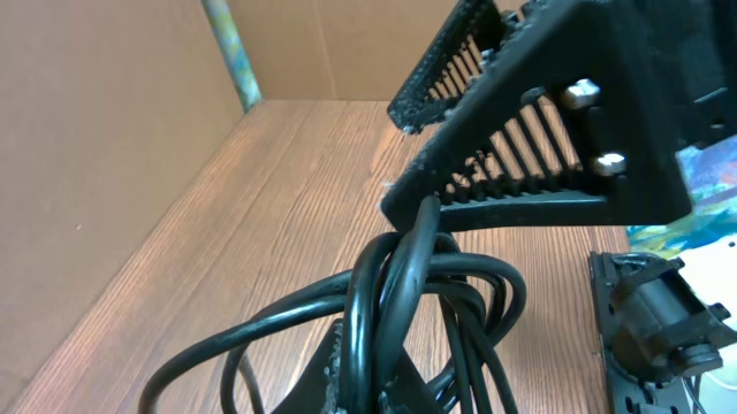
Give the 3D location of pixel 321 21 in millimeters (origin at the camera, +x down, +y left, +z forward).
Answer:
(-403, 104, 804)

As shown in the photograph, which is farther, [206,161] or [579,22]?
[206,161]

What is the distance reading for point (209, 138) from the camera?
83.4 centimetres

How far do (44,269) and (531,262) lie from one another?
706mm

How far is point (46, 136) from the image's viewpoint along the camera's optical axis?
1.707 ft

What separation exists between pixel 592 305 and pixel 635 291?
0.569ft

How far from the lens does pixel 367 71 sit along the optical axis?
2.838ft

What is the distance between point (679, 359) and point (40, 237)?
761mm

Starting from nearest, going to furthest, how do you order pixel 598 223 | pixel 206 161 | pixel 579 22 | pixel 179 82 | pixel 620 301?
pixel 579 22
pixel 598 223
pixel 620 301
pixel 179 82
pixel 206 161

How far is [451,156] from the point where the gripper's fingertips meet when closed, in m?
0.056

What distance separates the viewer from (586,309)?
0.489m

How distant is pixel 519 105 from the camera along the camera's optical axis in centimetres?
9.3

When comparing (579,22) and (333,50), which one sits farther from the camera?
(333,50)

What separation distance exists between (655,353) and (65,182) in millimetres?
751

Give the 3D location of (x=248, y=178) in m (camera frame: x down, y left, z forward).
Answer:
(-0.060, 0.251, 0.773)

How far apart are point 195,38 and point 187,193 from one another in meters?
0.322

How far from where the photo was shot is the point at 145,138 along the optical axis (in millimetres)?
674

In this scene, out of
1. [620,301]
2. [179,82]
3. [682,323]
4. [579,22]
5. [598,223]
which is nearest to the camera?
[579,22]

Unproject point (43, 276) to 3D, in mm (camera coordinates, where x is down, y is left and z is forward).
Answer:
(99, 469, 532)

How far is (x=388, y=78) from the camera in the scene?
0.863m

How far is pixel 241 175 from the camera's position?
0.785m

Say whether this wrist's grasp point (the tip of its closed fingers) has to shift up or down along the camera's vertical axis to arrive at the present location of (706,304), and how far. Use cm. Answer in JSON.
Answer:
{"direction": "down", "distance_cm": 4.6}

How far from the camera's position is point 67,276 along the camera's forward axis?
1.851 ft

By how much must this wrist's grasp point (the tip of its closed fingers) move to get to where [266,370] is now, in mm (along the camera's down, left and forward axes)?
(182, 135, 396)

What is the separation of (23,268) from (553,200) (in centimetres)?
66.9

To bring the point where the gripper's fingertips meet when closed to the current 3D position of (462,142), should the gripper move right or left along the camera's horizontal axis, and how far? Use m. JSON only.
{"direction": "right", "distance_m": 0.027}
